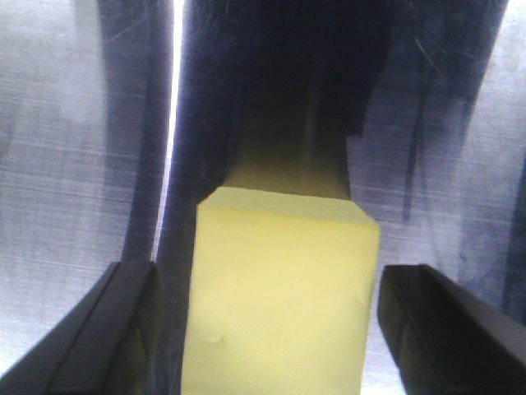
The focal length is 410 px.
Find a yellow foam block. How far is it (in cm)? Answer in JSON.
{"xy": [285, 262], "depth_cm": 12.4}
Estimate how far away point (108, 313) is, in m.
0.084
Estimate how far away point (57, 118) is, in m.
0.183
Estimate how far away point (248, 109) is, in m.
0.178
